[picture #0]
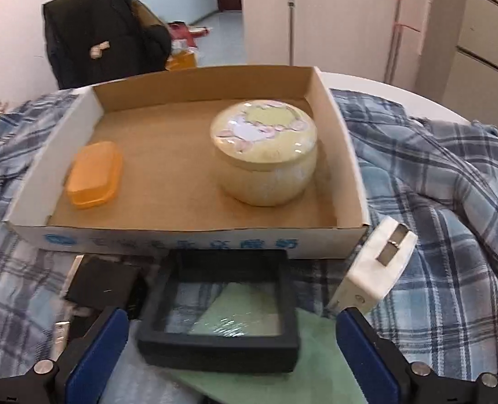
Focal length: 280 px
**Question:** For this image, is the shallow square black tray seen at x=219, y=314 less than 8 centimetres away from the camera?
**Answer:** no

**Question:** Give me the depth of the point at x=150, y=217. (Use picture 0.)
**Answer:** 19 centimetres

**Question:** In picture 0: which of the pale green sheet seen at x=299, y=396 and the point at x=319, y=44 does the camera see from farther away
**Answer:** the point at x=319, y=44

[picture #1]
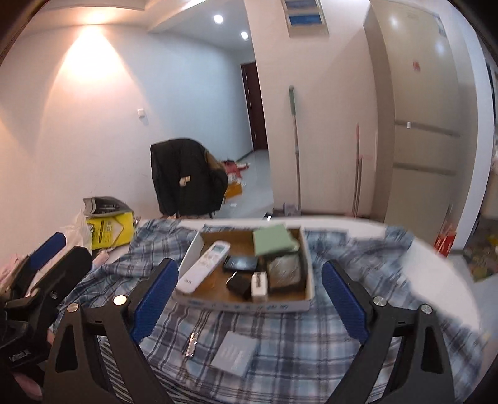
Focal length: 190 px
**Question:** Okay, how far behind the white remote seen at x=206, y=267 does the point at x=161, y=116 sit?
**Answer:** 157 centimetres

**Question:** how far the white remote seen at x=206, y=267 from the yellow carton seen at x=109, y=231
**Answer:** 43 centimetres

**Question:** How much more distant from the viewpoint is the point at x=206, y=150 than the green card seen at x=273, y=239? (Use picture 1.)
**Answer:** 111 centimetres

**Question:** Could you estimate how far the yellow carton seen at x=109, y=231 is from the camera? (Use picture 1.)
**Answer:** 52 centimetres

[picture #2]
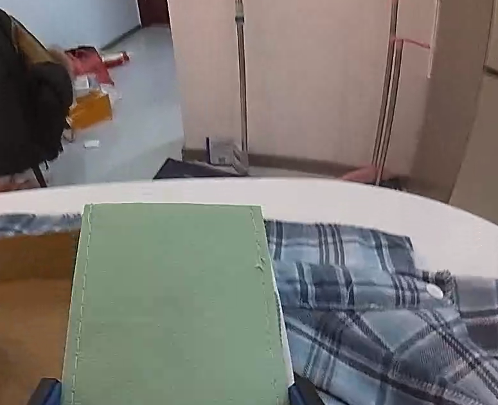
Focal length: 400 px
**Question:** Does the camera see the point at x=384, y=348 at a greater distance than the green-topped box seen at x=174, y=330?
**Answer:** yes

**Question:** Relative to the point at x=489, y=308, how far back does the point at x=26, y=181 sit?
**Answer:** 131 centimetres

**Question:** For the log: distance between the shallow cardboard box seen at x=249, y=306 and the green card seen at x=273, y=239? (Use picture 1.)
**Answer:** 13 centimetres

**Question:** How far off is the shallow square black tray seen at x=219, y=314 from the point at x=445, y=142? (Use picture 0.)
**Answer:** 27 centimetres

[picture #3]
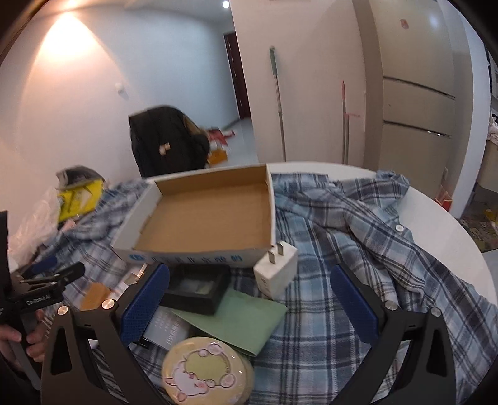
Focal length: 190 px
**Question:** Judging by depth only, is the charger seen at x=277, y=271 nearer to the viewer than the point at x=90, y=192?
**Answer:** yes

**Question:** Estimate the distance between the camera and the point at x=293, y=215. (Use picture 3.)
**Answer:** 28 centimetres

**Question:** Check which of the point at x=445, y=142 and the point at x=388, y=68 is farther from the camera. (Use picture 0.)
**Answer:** the point at x=388, y=68

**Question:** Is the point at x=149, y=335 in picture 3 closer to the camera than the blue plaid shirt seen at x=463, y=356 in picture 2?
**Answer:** yes

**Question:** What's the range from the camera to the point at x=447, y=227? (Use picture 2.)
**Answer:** 29 centimetres

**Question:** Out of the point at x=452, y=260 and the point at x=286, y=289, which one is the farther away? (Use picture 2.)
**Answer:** the point at x=452, y=260

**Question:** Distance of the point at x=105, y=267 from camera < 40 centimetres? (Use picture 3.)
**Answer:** yes

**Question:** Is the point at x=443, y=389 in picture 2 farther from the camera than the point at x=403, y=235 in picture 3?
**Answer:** no

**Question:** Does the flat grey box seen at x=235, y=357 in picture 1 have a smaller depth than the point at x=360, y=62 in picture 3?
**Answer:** yes

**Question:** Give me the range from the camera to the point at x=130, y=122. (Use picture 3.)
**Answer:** 119 centimetres

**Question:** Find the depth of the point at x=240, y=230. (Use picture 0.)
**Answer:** 14 centimetres

